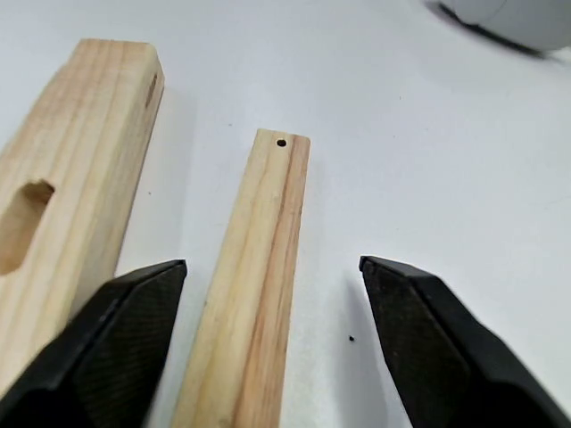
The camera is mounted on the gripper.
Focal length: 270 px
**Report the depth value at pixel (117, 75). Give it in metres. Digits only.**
0.125

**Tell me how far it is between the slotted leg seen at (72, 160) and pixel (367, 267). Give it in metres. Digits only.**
0.113

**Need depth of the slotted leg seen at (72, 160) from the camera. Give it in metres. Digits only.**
0.099

